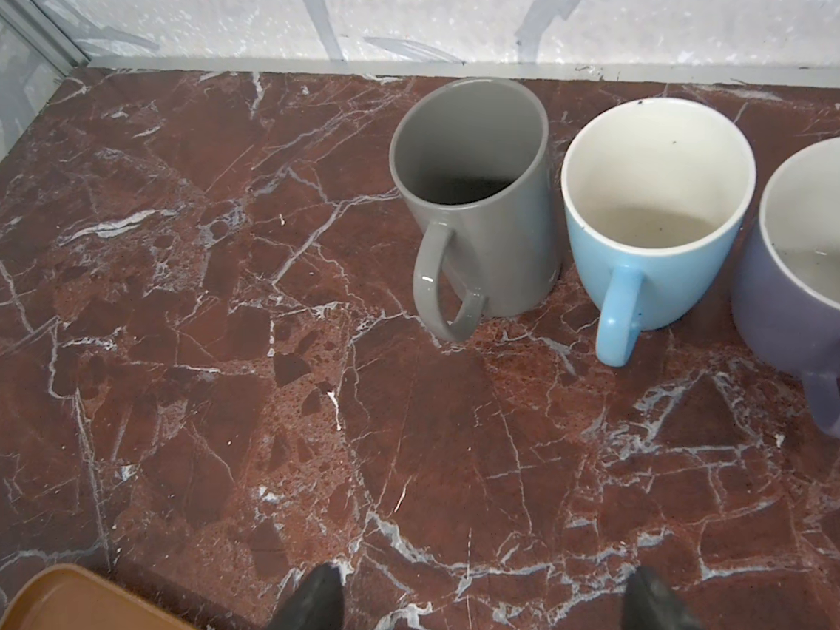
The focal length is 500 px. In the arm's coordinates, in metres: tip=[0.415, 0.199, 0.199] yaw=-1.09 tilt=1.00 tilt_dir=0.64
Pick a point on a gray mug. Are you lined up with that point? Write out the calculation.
Gray mug: at (471, 174)
Where the gripper would land if lowered straight down: (560, 599)
Offset right in the image ~ -0.027 m
Offset up in the image ~ 0.207 m
Image right, in the arm's axes = (cos(yaw), sin(yaw)) = (cos(-1.09), sin(-1.09)) = (0.462, -0.887)
Image up, in the arm's axes = (-sin(yaw), cos(yaw)) = (0.887, 0.462)
Move = offset right * image right + offset up * image up = -0.027 * (0.462, -0.887) + 0.207 * (0.887, 0.462) = (0.171, 0.120) m
Target = tip + move = (0.415, 0.199) + (0.171, 0.120) = (0.586, 0.319) m
Distance to move = sqrt(0.171**2 + 0.120**2) = 0.209 m
Lined up (within 0.02 m)? 0.209 >= 0.02, so no
